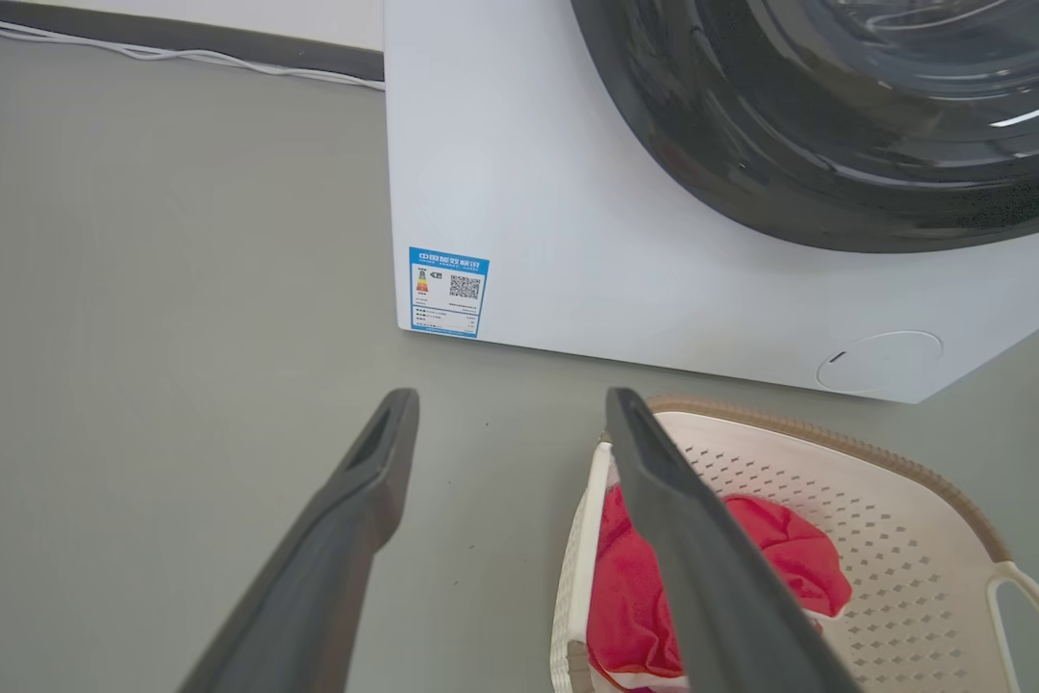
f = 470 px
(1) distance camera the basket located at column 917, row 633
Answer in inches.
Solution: ~12.6 in
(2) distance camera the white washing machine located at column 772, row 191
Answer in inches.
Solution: ~11.0 in
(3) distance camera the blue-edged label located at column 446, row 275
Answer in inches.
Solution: ~15.5 in
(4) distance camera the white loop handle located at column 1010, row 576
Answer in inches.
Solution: ~10.9 in
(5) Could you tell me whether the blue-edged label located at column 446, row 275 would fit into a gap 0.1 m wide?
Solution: yes
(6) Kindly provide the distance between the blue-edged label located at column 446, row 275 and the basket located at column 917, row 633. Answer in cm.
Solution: ~44.3 cm
